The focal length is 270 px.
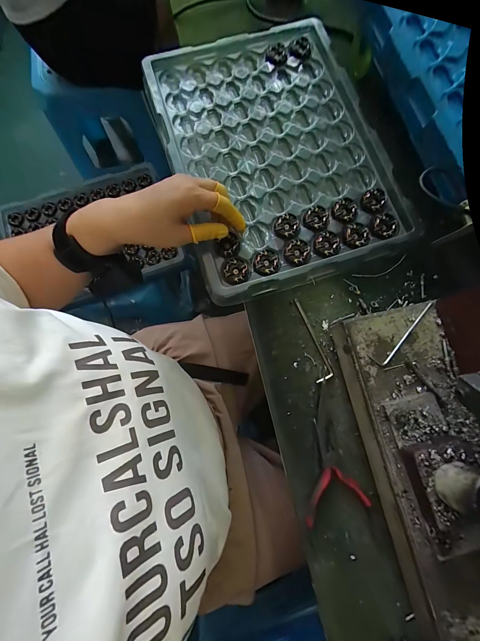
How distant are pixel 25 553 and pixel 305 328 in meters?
0.29

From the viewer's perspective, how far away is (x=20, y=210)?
2.093 feet

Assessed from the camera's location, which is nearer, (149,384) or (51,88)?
(149,384)

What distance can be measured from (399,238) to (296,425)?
25.5 cm

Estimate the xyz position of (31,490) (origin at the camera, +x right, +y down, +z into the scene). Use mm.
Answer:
(-121, 99, 158)

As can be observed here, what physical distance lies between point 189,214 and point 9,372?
0.20m

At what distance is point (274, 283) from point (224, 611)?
69.3cm

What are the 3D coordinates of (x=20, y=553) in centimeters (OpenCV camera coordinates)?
(-11.5, 12.2, 14.3)

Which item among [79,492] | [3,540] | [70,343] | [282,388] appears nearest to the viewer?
[3,540]

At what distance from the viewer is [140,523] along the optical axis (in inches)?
7.31

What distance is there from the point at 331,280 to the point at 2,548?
0.35 metres

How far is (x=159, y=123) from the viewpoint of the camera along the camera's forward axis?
0.38 m

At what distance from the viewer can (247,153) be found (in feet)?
1.19

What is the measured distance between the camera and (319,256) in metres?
0.33

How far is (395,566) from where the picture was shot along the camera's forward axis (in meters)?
0.27

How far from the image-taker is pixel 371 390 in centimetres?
26.6

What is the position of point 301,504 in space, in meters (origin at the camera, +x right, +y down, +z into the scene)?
(0.065, 0.194, 0.286)

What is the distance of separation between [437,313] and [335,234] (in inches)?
5.62

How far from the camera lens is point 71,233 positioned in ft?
0.94

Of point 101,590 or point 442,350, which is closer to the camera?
point 101,590

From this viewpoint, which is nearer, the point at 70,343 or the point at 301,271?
the point at 70,343

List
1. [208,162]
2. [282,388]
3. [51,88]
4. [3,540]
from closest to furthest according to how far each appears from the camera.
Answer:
[3,540] → [282,388] → [208,162] → [51,88]

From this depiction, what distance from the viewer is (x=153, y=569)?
180 mm
